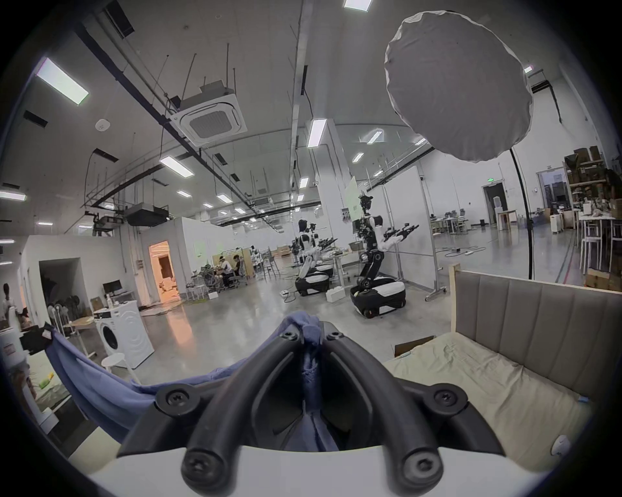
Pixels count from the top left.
Find the real distance, not the image one, between the surface at column 335, row 317 and the surface at column 195, row 227. In centimetres, please. No need to be exact. ~690cm
Is the surface at column 195, row 227 more in the foreground than the surface at column 430, row 134? (Y/N) N
How long would a straight line from the surface at column 156, row 192 to the surface at column 399, row 222 be in centimetres? No need to be exact. ~896cm
The surface at column 205, row 326 is less than 120cm from camera, true? (Y/N) N
